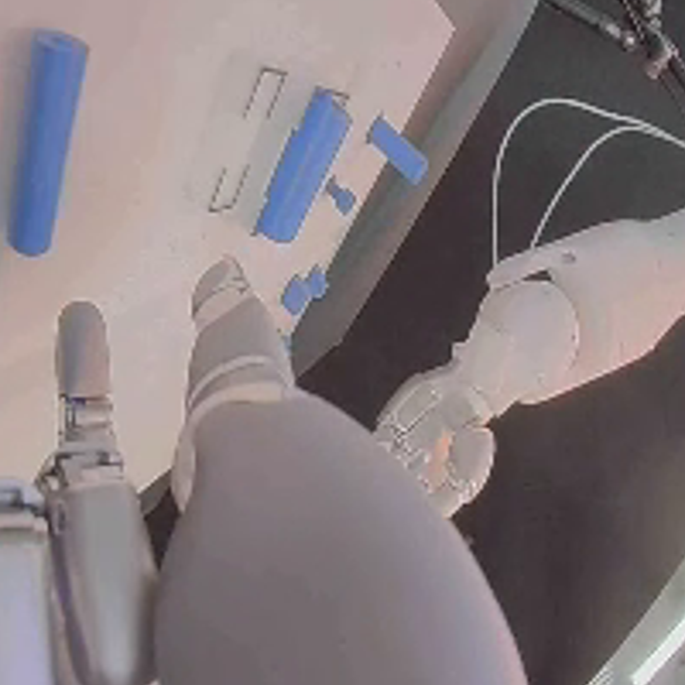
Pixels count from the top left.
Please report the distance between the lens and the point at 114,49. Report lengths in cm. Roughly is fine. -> 12
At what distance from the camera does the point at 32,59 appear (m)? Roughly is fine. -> 0.09
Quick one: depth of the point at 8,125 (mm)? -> 95
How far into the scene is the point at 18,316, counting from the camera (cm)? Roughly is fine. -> 14
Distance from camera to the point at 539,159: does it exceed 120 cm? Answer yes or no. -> No
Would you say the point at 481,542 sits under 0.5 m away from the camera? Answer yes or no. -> No
